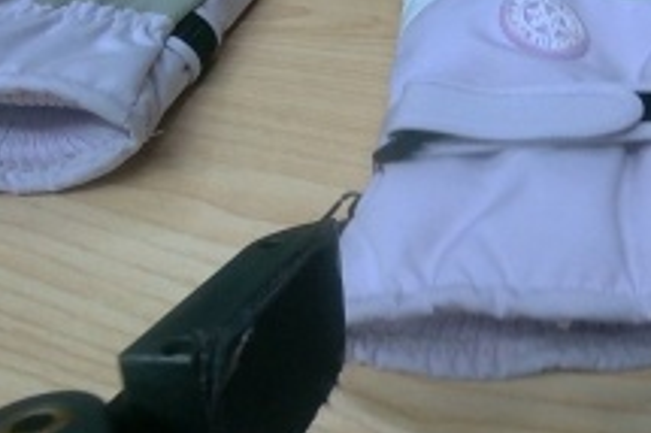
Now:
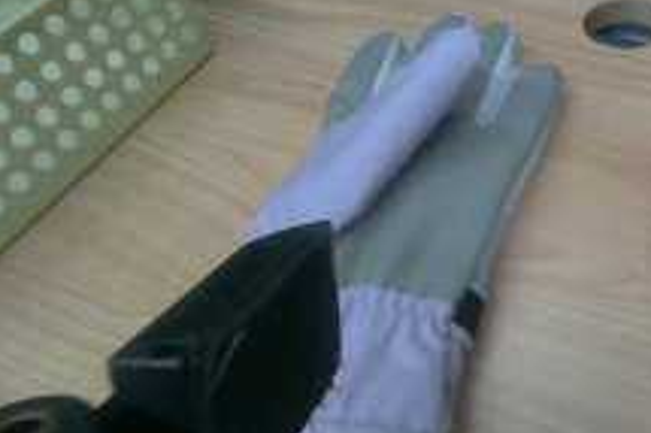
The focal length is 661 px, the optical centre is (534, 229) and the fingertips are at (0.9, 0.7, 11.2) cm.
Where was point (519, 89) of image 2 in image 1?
out of view
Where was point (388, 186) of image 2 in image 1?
out of view
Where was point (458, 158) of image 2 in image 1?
out of view
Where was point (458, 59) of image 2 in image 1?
out of view
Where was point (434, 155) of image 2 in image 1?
out of view
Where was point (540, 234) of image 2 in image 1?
[292, 1]
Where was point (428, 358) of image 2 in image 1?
[133, 48]
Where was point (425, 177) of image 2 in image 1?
out of view
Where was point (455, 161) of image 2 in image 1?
out of view
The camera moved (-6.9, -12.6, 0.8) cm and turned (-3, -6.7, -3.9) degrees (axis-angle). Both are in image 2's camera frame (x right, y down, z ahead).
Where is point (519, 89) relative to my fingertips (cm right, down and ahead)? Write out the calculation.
Match in image 1: out of view, so can't triangulate
Estimated depth ~ 32.1 cm
Right of the camera = (x - centre x) * depth / focal length = (519 - 534) * 32.1 / 661 = -0.7 cm
Down from the camera = (y - centre y) * depth / focal length = (89 - 229) * 32.1 / 661 = -6.8 cm
From the fingertips = (right, down, depth) - fingertips = (-0.7, -6.8, 32.1) - (0.9, 0.7, 11.2) = (-1.6, -7.5, 20.9) cm
Would closing now pinch that exact spot? no
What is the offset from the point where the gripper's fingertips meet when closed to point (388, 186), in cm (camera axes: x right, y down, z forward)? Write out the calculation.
Match in image 1: out of view, so can't triangulate
Estimated depth ~ 27.7 cm
Right of the camera = (x - centre x) * depth / focal length = (388 - 534) * 27.7 / 661 = -6.1 cm
Down from the camera = (y - centre y) * depth / focal length = (186 - 229) * 27.7 / 661 = -1.8 cm
From the fingertips = (right, down, depth) - fingertips = (-6.1, -1.8, 27.7) - (0.9, 0.7, 11.2) = (-7.0, -2.5, 16.5) cm
Would closing now pinch that exact spot? no
